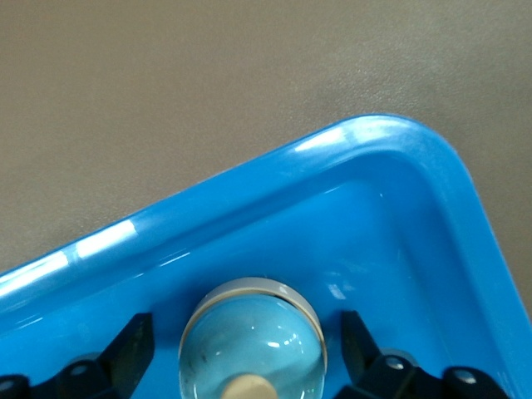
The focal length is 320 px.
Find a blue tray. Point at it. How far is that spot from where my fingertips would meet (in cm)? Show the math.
Where the fingertips would meet: pixel (246, 317), depth ≈ 16.4 cm
Blue tray: pixel (250, 179), depth ≈ 11.6 cm
Ahead = object depth − fingertip depth = 11.6 − 16.4 = -4.8 cm
Right of the fingertips ≈ 0.5 cm
Down from the fingertips ≈ -6.8 cm
Straight-line distance = √(ahead² + right² + down²) = √((-4.8)² + 0.5² + (-6.8)²) = 8.3 cm
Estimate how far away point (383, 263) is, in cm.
14.9
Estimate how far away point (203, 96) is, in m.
0.147
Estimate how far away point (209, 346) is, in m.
0.119
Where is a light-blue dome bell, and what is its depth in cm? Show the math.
Location: (271, 320)
Opposite edges: (181, 338), (323, 338)
Size in pixels = 323 − 181 = 142 px
Actual size ≈ 5.9 cm
Distance = focal length × actual size ÷ size in pixels = 320 × 5.9 ÷ 142 = 13.3 cm
